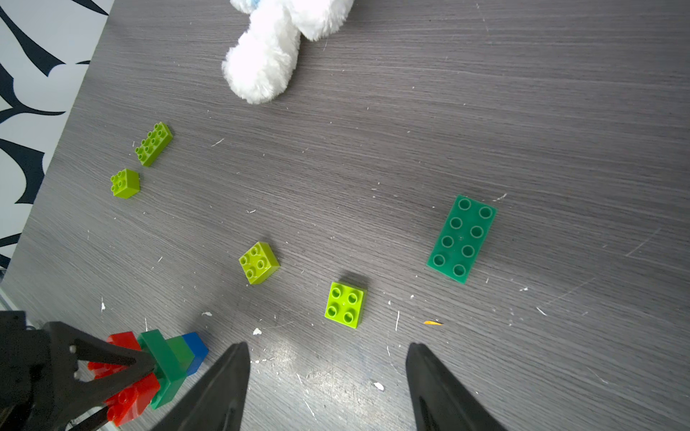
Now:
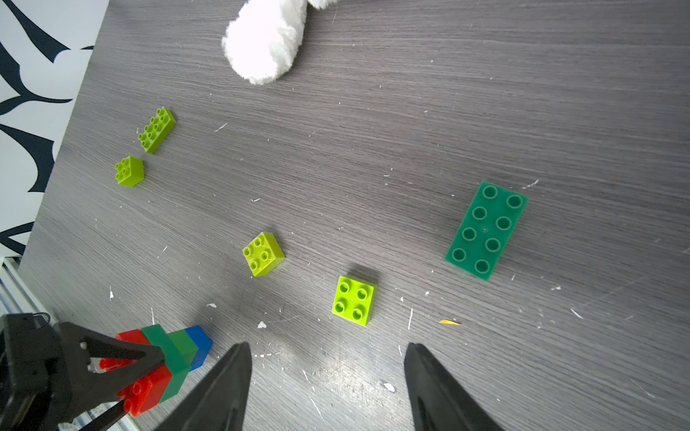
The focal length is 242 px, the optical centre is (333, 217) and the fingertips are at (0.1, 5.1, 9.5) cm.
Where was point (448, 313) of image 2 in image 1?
[431, 314]
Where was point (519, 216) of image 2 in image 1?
[490, 225]
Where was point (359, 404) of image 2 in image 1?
[351, 404]
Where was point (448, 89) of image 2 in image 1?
[428, 112]
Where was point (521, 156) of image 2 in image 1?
[492, 172]
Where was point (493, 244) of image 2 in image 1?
[468, 250]
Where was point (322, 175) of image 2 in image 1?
[314, 188]
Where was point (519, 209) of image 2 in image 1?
[490, 219]
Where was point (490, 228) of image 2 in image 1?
[466, 237]
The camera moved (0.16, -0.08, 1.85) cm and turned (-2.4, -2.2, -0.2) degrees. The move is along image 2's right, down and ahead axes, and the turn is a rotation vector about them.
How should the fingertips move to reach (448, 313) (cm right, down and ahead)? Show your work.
Match in image 1: (431, 314)
Lens distortion: small
With the camera's turn undone = (431, 314) rotated by (2.4, 2.2, 0.2) degrees = (440, 304)
Parallax in y = 304 - 313 = -9 px, too small to triangulate
Depth ≈ 19.8 cm
Right of the camera ≈ 9.4 cm
Down from the camera ≈ 7.4 cm
From the fingertips = (right, down, depth) - fingertips = (9.4, 7.4, 19.8) - (0.1, 5.1, 9.5) = (9.3, 2.3, 10.3) cm
Is that point where the fingertips would close? no
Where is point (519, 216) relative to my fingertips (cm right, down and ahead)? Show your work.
Match in image 1: (490, 225)
Lens distortion: small
With the camera's turn undone = (490, 225) rotated by (2.4, 2.2, 0.2) degrees = (503, 216)
Parallax in x = 503 - 519 = -16 px
Pixels from centre = 503 - 333 = 170 px
Depth = (focal length · move right - pixels from centre · move ahead) / parallax = (242 · 0.16 - 170 · 1.85) / (-16) = (38.72 - 314.5) / (-16) = -275.78 / (-16) = 17.2 cm
Right of the camera = (x - centre x) · depth / focal length = (519 - 333) · 17.2 / 242 = 13.2 cm
Down from the camera = (y - centre y) · depth / focal length = (216 - 217) · 17.2 / 242 = -0.1 cm
From the fingertips = (right, down, depth) - fingertips = (13.2, -0.1, 17.2) - (0.1, 5.1, 9.5) = (13.1, -5.2, 7.7) cm
Is that point where the fingertips would close? no
